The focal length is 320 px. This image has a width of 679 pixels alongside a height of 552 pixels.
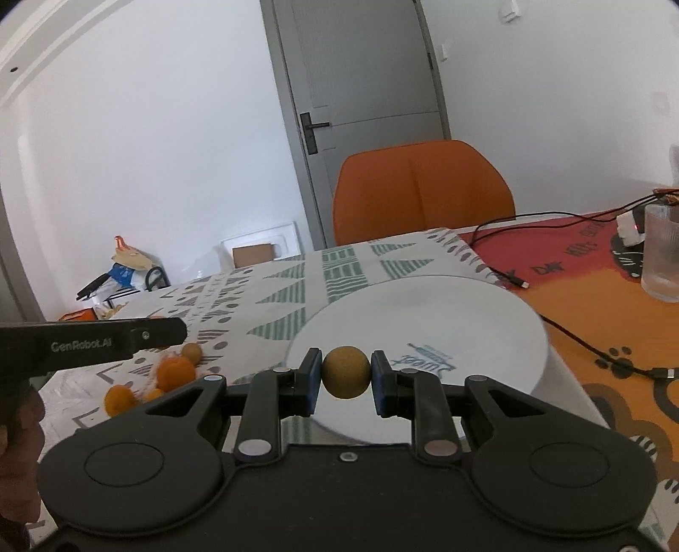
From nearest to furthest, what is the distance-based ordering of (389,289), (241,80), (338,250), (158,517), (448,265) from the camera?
1. (158,517)
2. (389,289)
3. (448,265)
4. (338,250)
5. (241,80)

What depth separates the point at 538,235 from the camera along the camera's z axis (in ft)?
1.577

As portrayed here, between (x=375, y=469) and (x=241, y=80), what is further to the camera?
(x=241, y=80)

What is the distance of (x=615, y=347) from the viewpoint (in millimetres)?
215

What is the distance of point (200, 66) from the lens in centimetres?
136.8

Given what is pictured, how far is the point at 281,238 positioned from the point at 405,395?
176.0 cm

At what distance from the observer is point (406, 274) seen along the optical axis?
43.0cm

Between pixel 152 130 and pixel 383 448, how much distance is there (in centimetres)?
208.9

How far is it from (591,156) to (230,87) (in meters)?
1.723

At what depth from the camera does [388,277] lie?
16.91 inches

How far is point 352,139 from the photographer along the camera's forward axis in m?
1.605

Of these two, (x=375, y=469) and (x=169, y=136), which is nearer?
(x=375, y=469)

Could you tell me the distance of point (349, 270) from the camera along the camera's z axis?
473 millimetres

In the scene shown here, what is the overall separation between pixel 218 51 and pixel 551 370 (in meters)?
2.001

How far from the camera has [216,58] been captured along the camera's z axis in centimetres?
136.1

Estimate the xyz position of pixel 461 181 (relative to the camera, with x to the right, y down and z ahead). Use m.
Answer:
(0.299, -0.266, 0.783)

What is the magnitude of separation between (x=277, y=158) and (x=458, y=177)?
1.163 meters

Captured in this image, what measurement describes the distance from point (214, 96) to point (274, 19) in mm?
564

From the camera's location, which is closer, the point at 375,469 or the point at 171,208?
the point at 375,469

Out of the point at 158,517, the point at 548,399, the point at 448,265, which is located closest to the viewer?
the point at 158,517

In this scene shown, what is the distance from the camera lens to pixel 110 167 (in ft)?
5.042

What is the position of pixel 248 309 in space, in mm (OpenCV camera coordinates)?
(-139, 40, 420)

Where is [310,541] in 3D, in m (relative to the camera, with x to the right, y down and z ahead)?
(-0.006, 0.038, 0.034)
